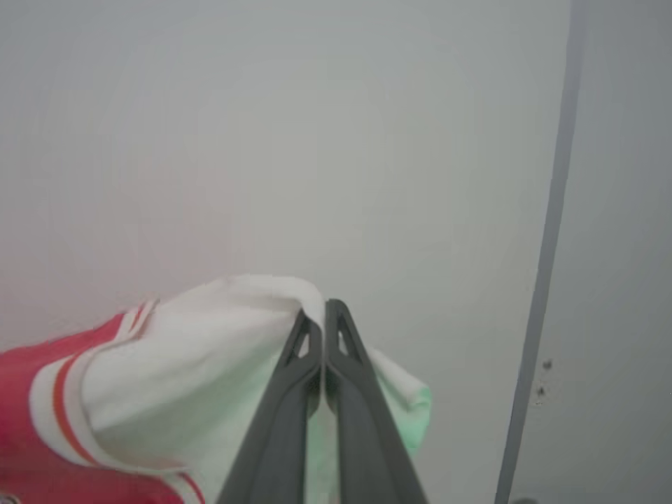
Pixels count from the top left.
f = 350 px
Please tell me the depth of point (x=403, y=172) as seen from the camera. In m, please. 0.272
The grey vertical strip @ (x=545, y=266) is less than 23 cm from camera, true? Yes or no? no
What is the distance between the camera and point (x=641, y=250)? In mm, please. 376
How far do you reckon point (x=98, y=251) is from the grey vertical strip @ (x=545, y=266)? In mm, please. 366
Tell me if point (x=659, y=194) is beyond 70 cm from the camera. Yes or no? no
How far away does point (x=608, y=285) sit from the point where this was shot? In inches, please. 14.2
